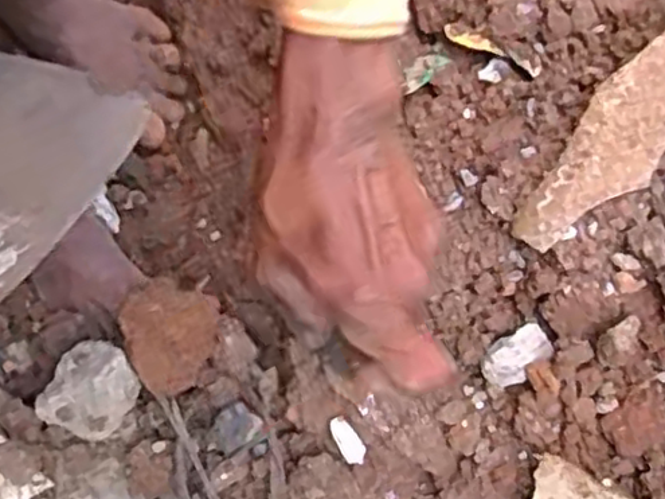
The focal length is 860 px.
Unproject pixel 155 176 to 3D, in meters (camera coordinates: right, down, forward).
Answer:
(-0.164, -0.065, 0.804)

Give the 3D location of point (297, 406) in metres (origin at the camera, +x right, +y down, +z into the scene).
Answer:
(-0.025, 0.113, 0.600)

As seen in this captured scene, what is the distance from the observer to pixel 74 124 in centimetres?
52.4

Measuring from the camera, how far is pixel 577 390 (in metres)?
0.463

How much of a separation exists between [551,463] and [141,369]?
291 mm

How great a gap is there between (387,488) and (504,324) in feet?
0.505

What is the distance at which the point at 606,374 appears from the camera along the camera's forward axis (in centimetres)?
46.3

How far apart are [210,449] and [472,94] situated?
1.006ft

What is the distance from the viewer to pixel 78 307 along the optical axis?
28.55 inches

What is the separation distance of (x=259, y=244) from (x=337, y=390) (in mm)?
200

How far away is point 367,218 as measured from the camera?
0.356 meters

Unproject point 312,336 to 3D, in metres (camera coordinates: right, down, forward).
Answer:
(-0.010, 0.044, 0.424)

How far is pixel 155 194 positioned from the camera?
0.800m

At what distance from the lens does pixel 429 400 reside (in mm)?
515

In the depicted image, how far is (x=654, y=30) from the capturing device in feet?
1.491

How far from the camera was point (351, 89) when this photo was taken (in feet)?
1.145

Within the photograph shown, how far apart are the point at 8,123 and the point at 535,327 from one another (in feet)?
1.081
